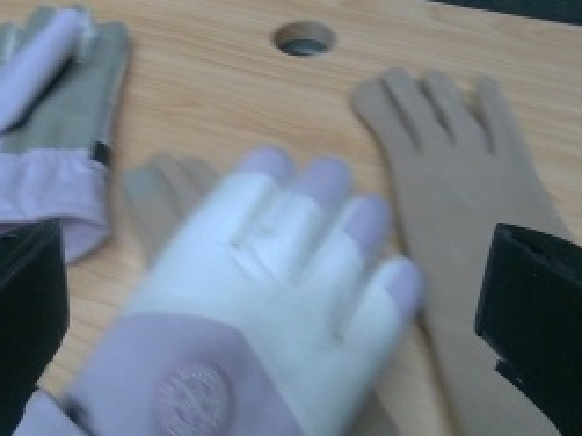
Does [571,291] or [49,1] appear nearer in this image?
[571,291]

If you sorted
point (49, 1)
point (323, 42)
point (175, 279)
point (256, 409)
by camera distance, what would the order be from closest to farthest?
1. point (256, 409)
2. point (175, 279)
3. point (323, 42)
4. point (49, 1)

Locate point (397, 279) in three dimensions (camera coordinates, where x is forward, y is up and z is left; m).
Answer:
(0.233, -0.027, -0.046)

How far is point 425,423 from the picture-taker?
0.748ft

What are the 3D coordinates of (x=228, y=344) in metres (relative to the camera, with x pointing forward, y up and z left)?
(0.193, -0.049, 0.024)

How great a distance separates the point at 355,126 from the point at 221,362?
20.3 centimetres

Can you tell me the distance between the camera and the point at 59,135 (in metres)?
0.289

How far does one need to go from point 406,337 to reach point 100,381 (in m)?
0.145

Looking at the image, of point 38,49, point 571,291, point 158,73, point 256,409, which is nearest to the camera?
point 571,291

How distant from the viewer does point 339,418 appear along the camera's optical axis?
19.6cm

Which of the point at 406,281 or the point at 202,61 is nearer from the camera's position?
the point at 406,281

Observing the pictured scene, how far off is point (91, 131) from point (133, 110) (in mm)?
57

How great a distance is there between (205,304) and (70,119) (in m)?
0.173

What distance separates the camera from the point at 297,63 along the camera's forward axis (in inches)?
15.08

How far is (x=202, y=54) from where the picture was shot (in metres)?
0.388

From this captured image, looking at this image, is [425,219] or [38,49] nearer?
[425,219]

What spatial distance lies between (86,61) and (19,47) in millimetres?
52

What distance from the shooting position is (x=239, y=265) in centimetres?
21.1

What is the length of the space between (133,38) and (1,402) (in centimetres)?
38.7

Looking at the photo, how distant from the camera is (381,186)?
311 millimetres

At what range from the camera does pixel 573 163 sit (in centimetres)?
32.7

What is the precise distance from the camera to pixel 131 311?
0.679 feet

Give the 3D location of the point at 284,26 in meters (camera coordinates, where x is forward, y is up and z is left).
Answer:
(0.414, 0.155, 0.007)
